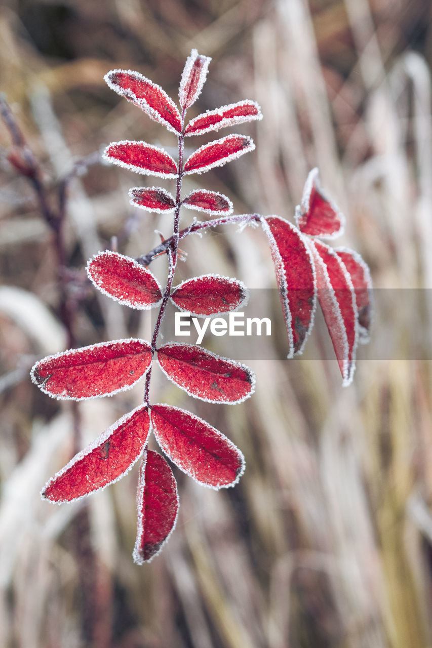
The plant stem near (172,261) — depth in cm?
Roughly 11.5 centimetres

The frosted red leaf near (293,279) — depth in cm?
Roughly 10.6 centimetres

The surface at (231,290) — depth in cm?
Roughly 11.2 centimetres

The surface at (63,365) — depth in cm?
Roughly 10.7 centimetres

The surface at (183,352) — depth in cm?
Roughly 11.3 centimetres

The surface at (124,269) — depth in cm?
Roughly 11.1 centimetres

Give an estimate of the distance between the frosted red leaf near (293,279) and the plant stem near (172,261). Answer in cm.
Roughly 2.4 centimetres

dist the surface at (183,352) to the surface at (63,365) in cm?
Roughly 2.1 centimetres

